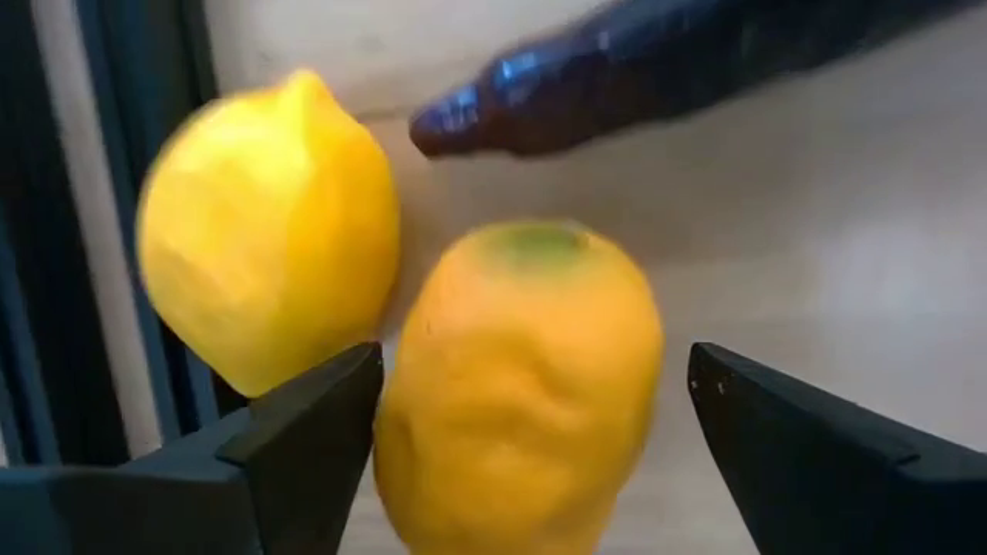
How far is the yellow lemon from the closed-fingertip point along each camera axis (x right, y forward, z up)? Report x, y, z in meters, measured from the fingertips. (-0.053, -0.016, 0.029)
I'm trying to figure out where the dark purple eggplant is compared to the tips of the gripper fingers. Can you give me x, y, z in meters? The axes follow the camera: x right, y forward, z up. (0.019, -0.013, 0.060)
